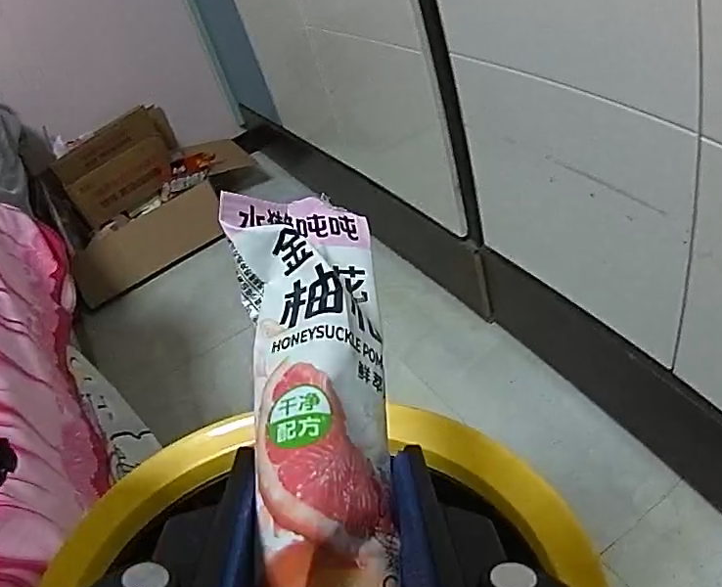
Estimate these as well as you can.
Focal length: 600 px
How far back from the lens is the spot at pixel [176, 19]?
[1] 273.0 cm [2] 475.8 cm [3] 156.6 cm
[3]
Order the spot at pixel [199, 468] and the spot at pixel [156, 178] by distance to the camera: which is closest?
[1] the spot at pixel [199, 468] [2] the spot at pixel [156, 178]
[1]
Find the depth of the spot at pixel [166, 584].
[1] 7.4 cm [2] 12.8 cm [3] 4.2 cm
[1]
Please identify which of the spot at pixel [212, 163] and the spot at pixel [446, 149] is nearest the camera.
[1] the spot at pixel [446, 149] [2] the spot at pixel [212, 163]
[1]
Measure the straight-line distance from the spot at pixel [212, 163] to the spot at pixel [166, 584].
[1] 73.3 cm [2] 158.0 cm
[2]
